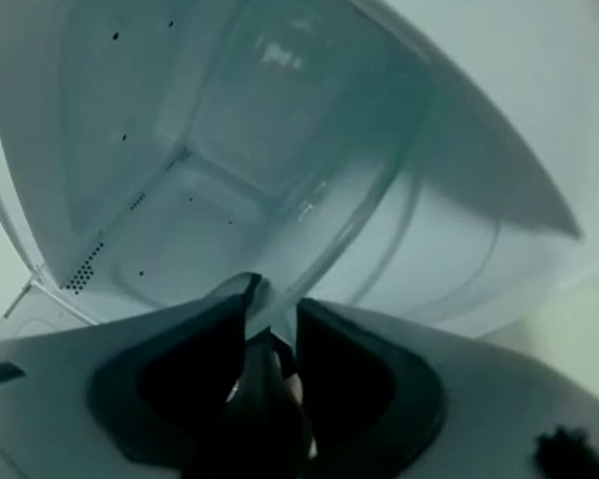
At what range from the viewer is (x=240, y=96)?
279mm

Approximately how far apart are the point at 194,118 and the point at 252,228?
0.573 feet

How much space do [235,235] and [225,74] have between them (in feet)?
0.696

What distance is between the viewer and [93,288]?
0.204 m

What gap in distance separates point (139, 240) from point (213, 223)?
0.101 meters

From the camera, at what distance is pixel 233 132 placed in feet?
1.047

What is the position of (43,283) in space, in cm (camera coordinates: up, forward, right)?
(-5.6, 17.6, -22.6)

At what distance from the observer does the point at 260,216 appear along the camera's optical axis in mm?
379

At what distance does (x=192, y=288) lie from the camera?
28.2 cm

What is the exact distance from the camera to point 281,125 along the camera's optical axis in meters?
0.306

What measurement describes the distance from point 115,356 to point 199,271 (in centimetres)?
25.1

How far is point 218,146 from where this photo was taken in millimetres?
334

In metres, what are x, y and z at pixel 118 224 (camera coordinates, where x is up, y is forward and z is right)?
(0.007, 0.244, -0.195)

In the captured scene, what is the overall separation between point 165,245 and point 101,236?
2.81 inches

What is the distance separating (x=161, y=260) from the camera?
0.880 feet

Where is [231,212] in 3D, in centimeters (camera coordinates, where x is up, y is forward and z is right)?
(3.6, 35.8, -9.6)

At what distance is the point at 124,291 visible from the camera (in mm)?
225
